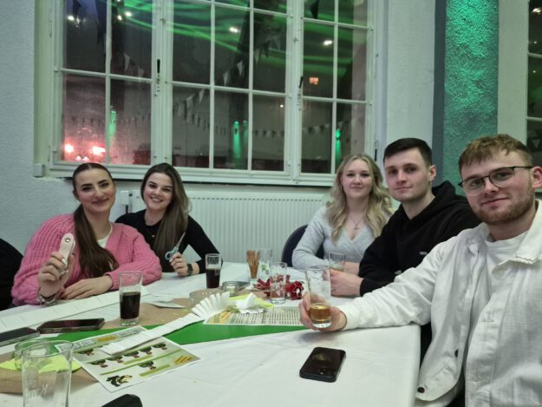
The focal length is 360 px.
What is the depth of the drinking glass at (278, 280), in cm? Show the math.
Opposite edges: (278, 262), (276, 304)
True span ≈ 14.8 cm
Span in the image = √((278 - 276)² + (304 - 262)²) = 42 px
Distance = focal length × true span / span in the image = 360 × 14.8 / 42 = 126.9 cm
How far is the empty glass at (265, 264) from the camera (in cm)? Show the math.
Opposite edges: (266, 248), (263, 280)
True span ≈ 14.7 cm
Span in the image = √((266 - 263)² + (280 - 248)²) = 32 px
Distance = focal length × true span / span in the image = 360 × 14.7 / 32 = 165.4 cm
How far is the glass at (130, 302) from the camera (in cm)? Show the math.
Opposite edges: (130, 271), (130, 326)
True span ≈ 15.6 cm
Span in the image = 326 - 271 = 55 px
Distance = focal length × true span / span in the image = 360 × 15.6 / 55 = 102.1 cm
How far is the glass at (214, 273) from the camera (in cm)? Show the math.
Opposite edges: (213, 253), (213, 288)
True span ≈ 14.4 cm
Span in the image = 288 - 253 = 35 px
Distance = focal length × true span / span in the image = 360 × 14.4 / 35 = 148.1 cm
